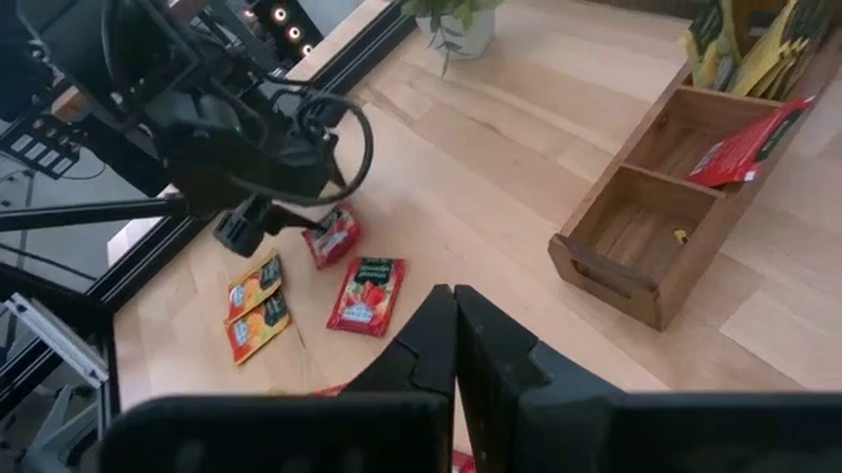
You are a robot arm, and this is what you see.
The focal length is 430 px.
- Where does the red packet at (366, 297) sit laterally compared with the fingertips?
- 6.2cm left
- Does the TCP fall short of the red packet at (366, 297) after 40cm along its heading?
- no
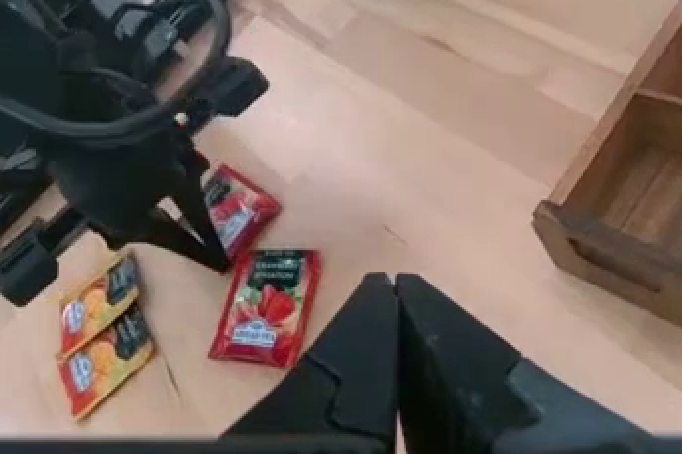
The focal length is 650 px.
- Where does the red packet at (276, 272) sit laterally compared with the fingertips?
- 5.4cm left
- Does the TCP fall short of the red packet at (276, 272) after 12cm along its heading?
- yes
